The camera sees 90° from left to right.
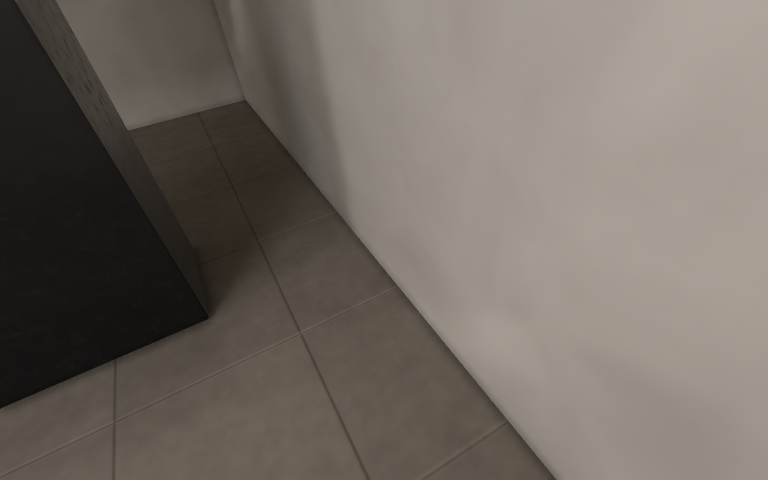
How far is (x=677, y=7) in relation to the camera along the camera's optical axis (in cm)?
36.7

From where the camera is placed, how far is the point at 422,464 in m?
0.992

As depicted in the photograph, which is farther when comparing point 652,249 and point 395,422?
point 395,422

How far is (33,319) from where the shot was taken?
112.4 centimetres

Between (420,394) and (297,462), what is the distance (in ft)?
1.258

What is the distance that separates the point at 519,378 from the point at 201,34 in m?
3.219

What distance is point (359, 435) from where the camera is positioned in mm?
1062

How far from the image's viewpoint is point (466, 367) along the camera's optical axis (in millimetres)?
1176

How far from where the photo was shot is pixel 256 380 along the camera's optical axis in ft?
4.008

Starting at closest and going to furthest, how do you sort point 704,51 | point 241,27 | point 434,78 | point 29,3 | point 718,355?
point 704,51
point 718,355
point 434,78
point 29,3
point 241,27

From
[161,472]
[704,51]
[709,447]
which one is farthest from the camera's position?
[161,472]

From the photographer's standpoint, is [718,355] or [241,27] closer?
[718,355]

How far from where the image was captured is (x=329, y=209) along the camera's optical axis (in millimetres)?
1912

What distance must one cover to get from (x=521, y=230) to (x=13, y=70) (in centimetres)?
111.5

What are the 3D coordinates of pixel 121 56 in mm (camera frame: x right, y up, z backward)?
(-1877, 1312, -2732)

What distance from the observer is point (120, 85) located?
110.94 inches

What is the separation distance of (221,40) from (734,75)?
336.8cm

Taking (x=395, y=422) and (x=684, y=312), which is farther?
(x=395, y=422)

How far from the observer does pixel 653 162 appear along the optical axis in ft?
1.452

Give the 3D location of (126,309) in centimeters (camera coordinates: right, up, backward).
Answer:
(-84.2, -22.7, -124.9)

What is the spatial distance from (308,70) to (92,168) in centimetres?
79.9

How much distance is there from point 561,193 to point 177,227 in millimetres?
1506

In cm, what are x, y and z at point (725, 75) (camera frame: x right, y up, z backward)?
(31.7, 15.3, -35.5)
